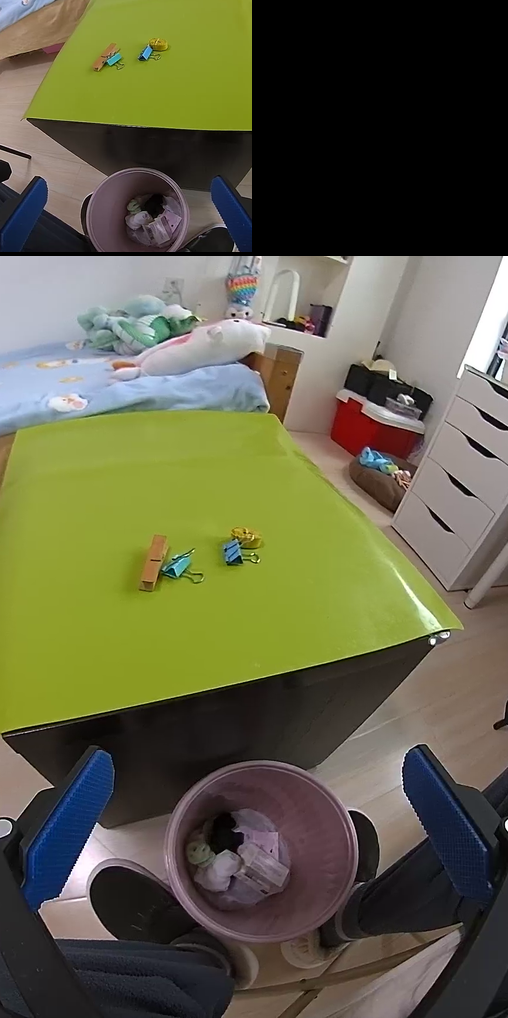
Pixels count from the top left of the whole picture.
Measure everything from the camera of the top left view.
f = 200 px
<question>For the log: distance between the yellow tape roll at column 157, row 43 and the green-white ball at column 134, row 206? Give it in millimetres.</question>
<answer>417</answer>
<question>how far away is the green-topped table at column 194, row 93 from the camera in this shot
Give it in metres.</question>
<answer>0.248</answer>
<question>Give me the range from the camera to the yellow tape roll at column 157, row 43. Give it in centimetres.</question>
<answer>29.9</answer>
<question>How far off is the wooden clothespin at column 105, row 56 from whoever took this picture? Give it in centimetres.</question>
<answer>33.1</answer>
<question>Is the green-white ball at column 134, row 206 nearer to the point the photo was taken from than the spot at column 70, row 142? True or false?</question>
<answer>False</answer>
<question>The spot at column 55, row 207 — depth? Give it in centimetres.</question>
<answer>67.6</answer>
